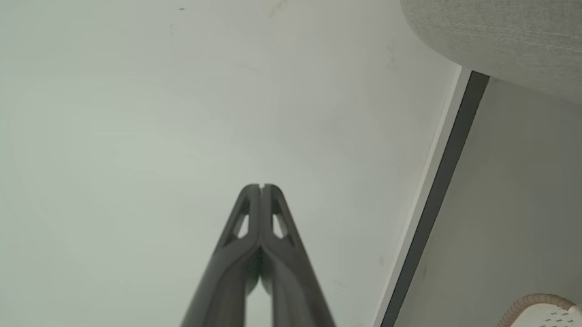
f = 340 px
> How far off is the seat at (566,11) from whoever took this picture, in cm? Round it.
18 cm from the camera.
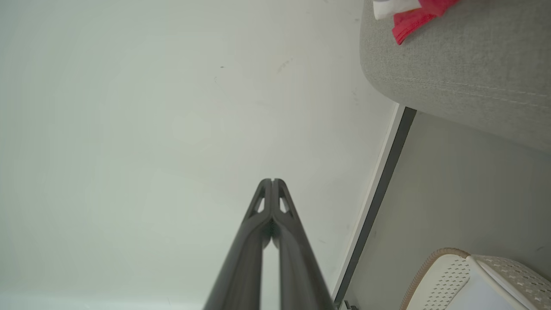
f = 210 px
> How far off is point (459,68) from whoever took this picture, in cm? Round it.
17 cm from the camera.
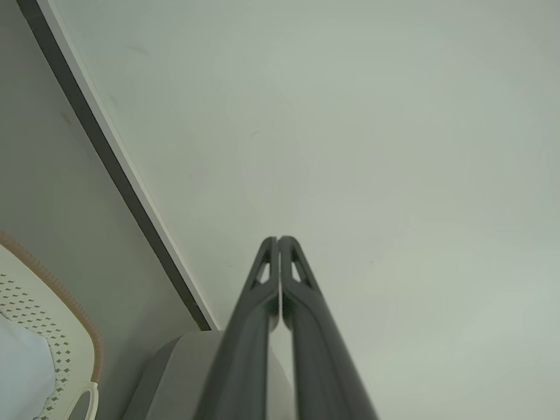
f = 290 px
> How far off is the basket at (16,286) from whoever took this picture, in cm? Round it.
35 cm from the camera.
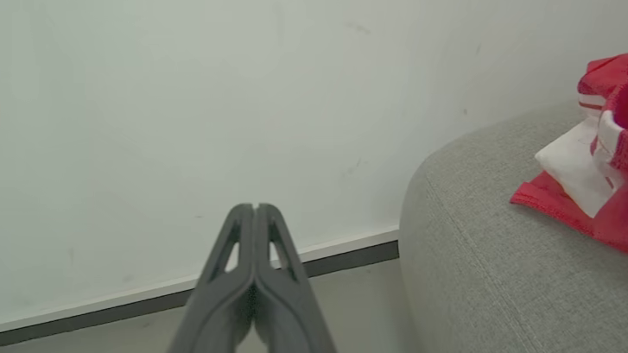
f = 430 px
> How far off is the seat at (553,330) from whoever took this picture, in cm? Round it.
26 cm from the camera.
